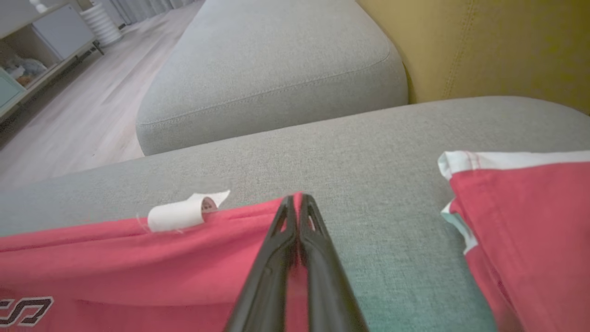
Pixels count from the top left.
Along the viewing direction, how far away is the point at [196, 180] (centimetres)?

23.3

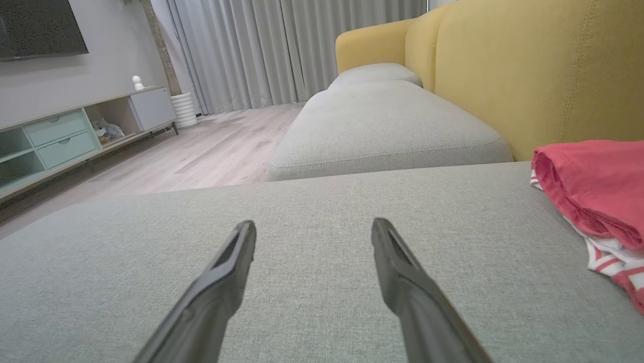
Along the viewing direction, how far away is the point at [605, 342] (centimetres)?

15.9

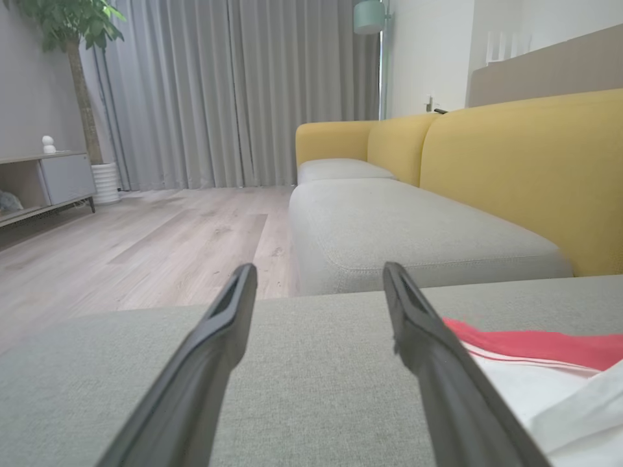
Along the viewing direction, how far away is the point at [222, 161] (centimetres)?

366.5

